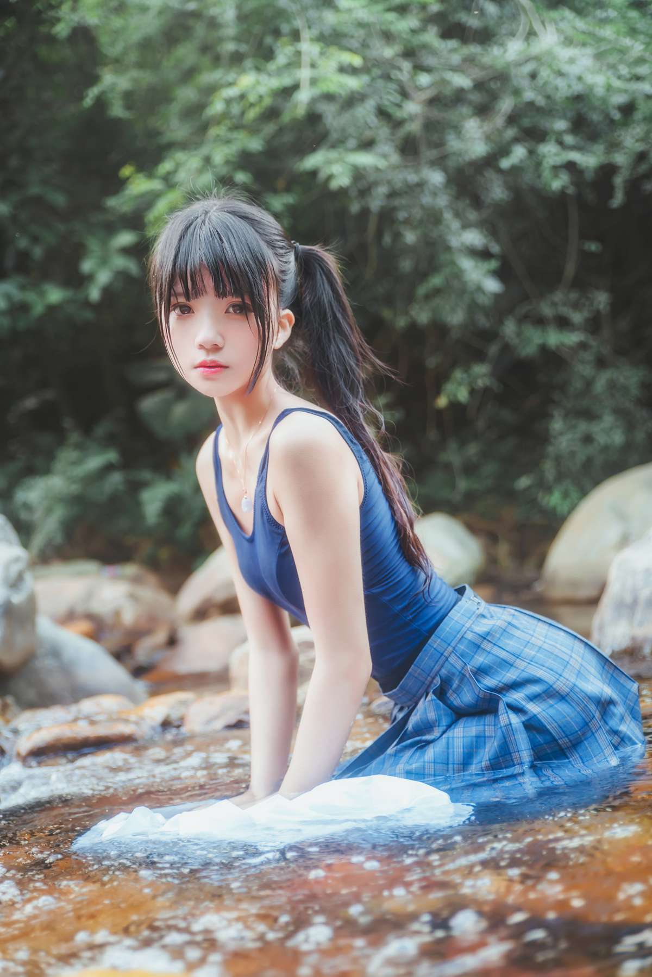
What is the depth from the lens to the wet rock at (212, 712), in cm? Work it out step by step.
Opposite edges: (183, 718), (248, 707)
Actual size across the view ~ 10.3 cm
Size in the image = sqrt((248 - 183)**2 + (718 - 707)**2) = 66 px
Focal length ~ 1330 px
Depth = focal length * actual size / size in the image = 1330 * 10.3 / 66 = 207.6 cm
